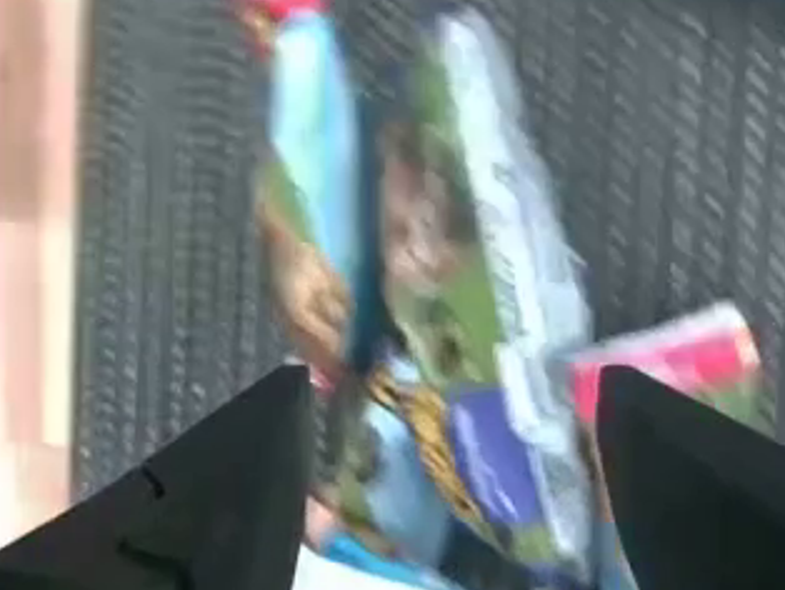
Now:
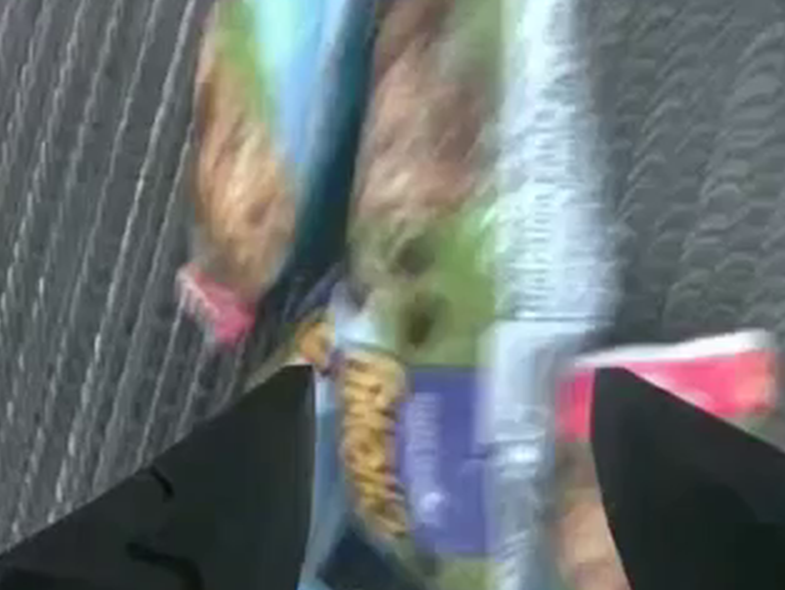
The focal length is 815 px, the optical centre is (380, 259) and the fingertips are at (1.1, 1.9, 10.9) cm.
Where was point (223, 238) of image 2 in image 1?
[301, 327]
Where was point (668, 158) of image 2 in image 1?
[627, 184]
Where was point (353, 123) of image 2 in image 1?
[373, 223]
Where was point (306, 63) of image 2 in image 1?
[328, 192]
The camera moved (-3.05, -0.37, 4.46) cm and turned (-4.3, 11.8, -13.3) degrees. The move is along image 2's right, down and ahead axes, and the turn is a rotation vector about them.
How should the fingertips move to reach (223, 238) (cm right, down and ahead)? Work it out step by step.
Same point in image 1: (301, 327)
Lens distortion: small
Without the rotation = (301, 327) rotated by (4.3, -11.8, 13.3) degrees = (120, 227)
Shift in x = 120 − 223 = -103 px
Pixels from centre = 120 − 380 = -260 px
Depth = (focal length × move right − pixels from centre × move ahead) ÷ shift = (815 × (-3.05) − (-260) × 4.46) ÷ (-103) = (-2485.75 − (-1159.6)) ÷ (-103) = -1326.15 ÷ (-103) = 12.9 cm
Right of the camera = (x − centre x) × depth ÷ focal length = (223 − 380) × 12.9 ÷ 815 = -2.5 cm
Down from the camera = (y − centre y) × depth ÷ focal length = (238 − 259) × 12.9 ÷ 815 = -0.3 cm
From the fingertips = (right, down, depth) − fingertips = (-2.5, -0.3, 12.9) − (1.1, 1.9, 10.9) = (-3.6, -2.2, 2.0) cm
Between the fingers? no
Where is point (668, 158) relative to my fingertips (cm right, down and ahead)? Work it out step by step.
Same point in image 1: (627, 184)
Lens distortion: small
Without the rotation = (627, 184) rotated by (4.3, -11.8, 13.3) degrees = (472, 165)
Shift in x = 472 − 668 = -196 px
Pixels from centre = 472 − 380 = 92 px
Depth = (focal length × move right − pixels from centre × move ahead) ÷ shift = (815 × (-3.05) − 92 × 4.46) ÷ (-196) = (-2485.75 − 410.32) ÷ (-196) = -2896.07 ÷ (-196) = 14.8 cm
Right of the camera = (x − centre x) × depth ÷ focal length = (668 − 380) × 14.8 ÷ 815 = 5.2 cm
Down from the camera = (y − centre y) × depth ÷ focal length = (158 − 259) × 14.8 ÷ 815 = -1.8 cm
From the fingertips = (right, down, depth) − fingertips = (5.2, -1.8, 14.8) − (1.1, 1.9, 10.9) = (4.1, -3.7, 3.9) cm
Between the fingers? no
